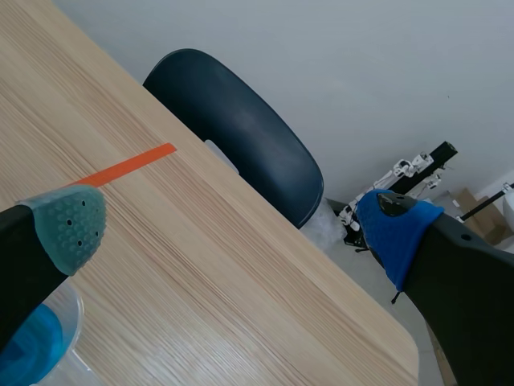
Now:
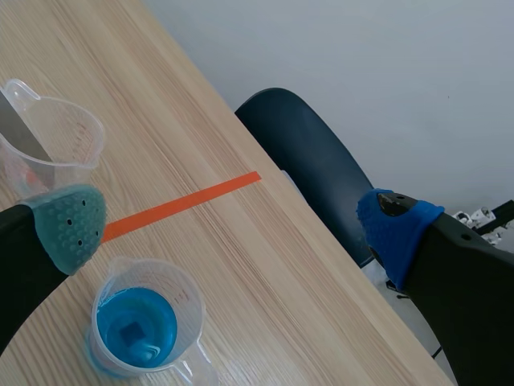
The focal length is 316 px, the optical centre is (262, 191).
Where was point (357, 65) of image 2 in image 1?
[280, 20]
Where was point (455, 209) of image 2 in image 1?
[396, 158]
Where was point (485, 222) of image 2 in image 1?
[425, 166]
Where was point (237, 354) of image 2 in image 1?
[156, 347]
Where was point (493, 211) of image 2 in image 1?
[431, 154]
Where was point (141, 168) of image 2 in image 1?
[14, 155]
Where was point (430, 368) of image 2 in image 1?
[377, 316]
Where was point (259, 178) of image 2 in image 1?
[174, 149]
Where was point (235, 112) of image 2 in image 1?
[144, 82]
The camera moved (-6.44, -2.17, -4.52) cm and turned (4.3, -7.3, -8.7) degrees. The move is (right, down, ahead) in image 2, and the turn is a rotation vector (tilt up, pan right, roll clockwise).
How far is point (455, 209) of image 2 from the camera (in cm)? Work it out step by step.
Match in image 1: (396, 158)
Lens distortion: small
Corrected for the turn = (396, 158) rotated by (-4.3, 7.3, 8.7) degrees = (448, 205)
Shift in x = 448 - 455 = -7 px, too small to triangulate
Estimated depth ≈ 162.9 cm
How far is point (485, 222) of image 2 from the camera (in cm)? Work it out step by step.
Match in image 1: (425, 166)
Lens distortion: small
Corrected for the turn = (425, 166) rotated by (-4.3, 7.3, 8.7) degrees = (480, 219)
Shift in x = 480 - 485 = -5 px, too small to triangulate
Estimated depth ≈ 151.9 cm
